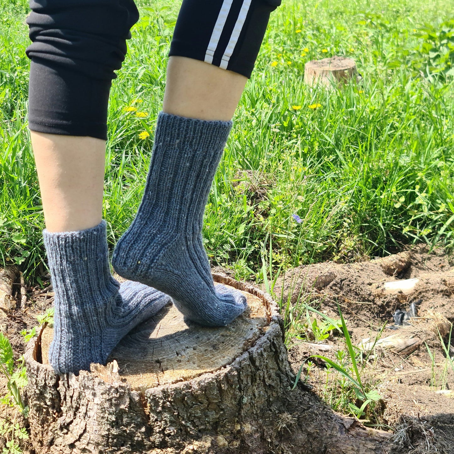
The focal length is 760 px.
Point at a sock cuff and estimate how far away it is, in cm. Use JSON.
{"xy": [191, 133], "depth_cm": 105.9}
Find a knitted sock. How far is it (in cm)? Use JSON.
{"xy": [179, 221], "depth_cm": 112.6}
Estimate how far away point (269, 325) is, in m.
1.262
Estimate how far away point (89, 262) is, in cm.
108.8
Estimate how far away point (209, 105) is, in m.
1.046
